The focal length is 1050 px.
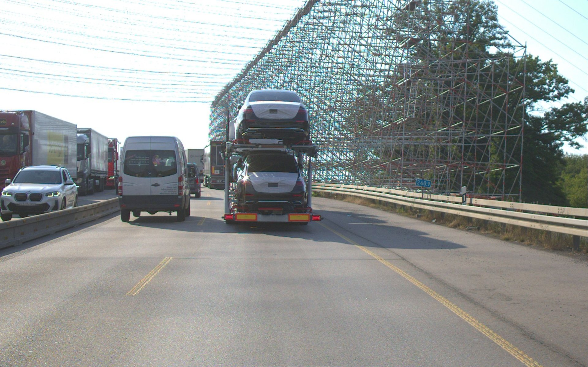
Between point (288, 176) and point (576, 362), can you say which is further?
point (288, 176)

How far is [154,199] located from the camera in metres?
30.5

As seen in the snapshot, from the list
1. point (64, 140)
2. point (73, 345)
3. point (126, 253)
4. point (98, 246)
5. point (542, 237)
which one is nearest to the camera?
point (73, 345)

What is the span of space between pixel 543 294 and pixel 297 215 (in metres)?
14.1

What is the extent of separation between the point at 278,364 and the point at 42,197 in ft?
80.2

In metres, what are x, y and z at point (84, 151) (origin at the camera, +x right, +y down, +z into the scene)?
(-11.05, -1.51, 55.95)

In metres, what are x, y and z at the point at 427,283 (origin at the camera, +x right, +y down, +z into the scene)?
(1.86, 1.42, 14.41)

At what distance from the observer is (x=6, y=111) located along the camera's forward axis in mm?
41054

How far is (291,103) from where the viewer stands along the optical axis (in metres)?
26.8

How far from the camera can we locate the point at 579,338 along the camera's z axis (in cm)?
966

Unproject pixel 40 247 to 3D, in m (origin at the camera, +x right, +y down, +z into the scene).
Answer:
(-4.95, 1.33, 20.61)

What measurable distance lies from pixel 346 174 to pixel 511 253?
1965 inches

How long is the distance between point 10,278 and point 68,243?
7370 millimetres

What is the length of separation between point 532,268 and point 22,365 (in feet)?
34.6

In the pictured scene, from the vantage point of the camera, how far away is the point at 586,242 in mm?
20863

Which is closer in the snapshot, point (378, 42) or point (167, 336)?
point (167, 336)

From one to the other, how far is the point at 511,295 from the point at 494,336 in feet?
10.9

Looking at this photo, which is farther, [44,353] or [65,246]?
[65,246]

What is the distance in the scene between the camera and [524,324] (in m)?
10.6

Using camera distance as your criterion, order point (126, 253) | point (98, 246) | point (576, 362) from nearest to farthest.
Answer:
point (576, 362), point (126, 253), point (98, 246)

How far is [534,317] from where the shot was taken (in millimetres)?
11089

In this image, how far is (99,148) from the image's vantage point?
204 ft

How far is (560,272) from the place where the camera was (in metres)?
16.3
